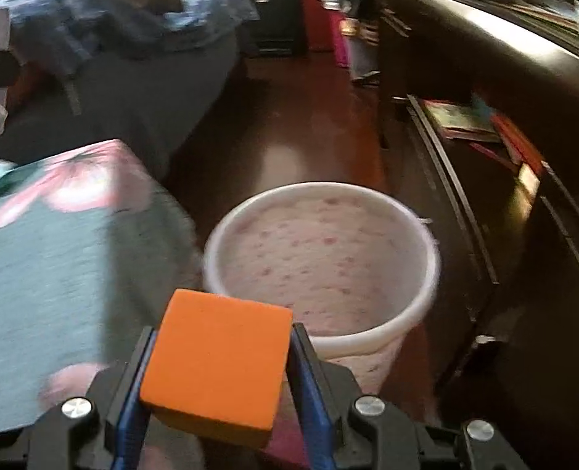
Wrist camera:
**How much is the distance from the surface at (82, 391) to the surface at (260, 416), in centimeters? Use a full sentence.**
The 3D distance between the surface at (82, 391) and the surface at (260, 416) comes to 12.5 cm.

**Depth to the surface at (368, 131), please. I need it in centimeters. Use a full sentence.**
The camera depth at the surface at (368, 131) is 153.9 cm.

**How far is the surface at (368, 131) away from the surface at (224, 117), in centimeters? Use a full sentence.**
The distance of the surface at (368, 131) from the surface at (224, 117) is about 68.6 cm.

**Please tell me the depth of the surface at (82, 391) as seen from the camera. I need it in centimeters. Use a full sentence.**
The distance from the camera to the surface at (82, 391) is 15.6 cm.

**Quick one: the surface at (260, 416) nearer the lens than the surface at (224, 117)?**
Yes

